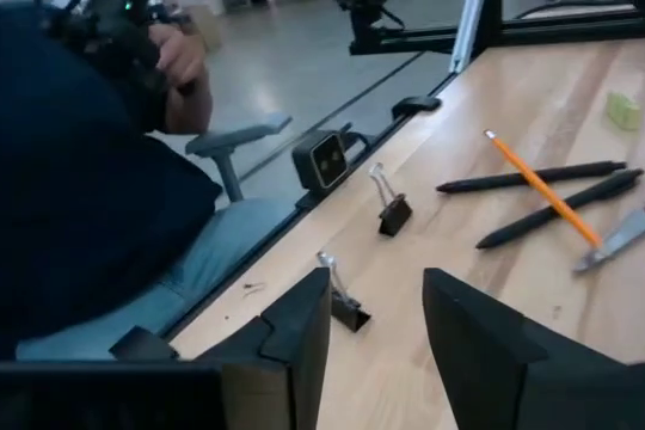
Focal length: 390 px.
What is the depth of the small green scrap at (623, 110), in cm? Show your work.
Real size: about 3.3 cm
Endpoints: (623, 94), (623, 129)
Apparent size = 129 - 94 = 35 px
Distance from the camera = focal length * real size / apparent size = 390 * 3.3 / 35 = 36.8 cm
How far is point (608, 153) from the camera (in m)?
0.326
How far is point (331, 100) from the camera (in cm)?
272.9
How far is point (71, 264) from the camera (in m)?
0.435
